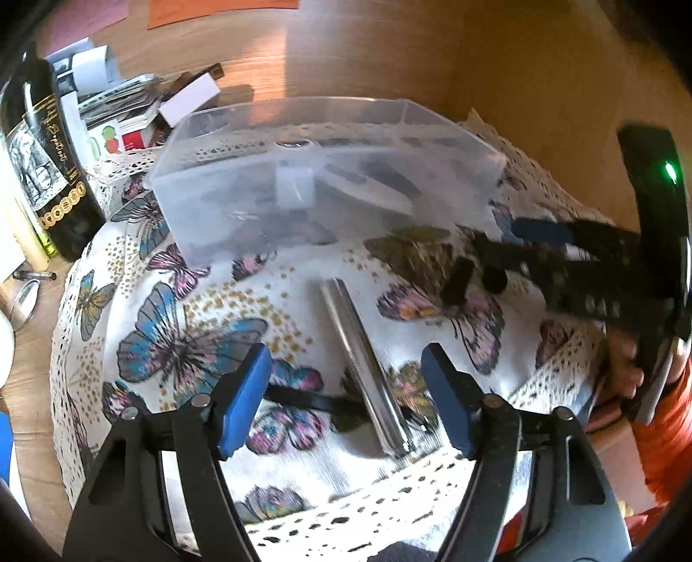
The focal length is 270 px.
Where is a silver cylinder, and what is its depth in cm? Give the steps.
Location: (363, 367)
Endpoints: (351, 373), (378, 362)
Span in the image = √((378 - 351)² + (373 - 362)²) = 29 px
True span ≈ 1.4 cm
Distance from the camera = focal length × true span / span in the image = 270 × 1.4 / 29 = 13.0 cm
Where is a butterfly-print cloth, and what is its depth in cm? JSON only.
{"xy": [150, 330], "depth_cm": 12.5}
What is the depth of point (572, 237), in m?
0.148
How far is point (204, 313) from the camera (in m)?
0.139
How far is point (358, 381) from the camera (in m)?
0.121
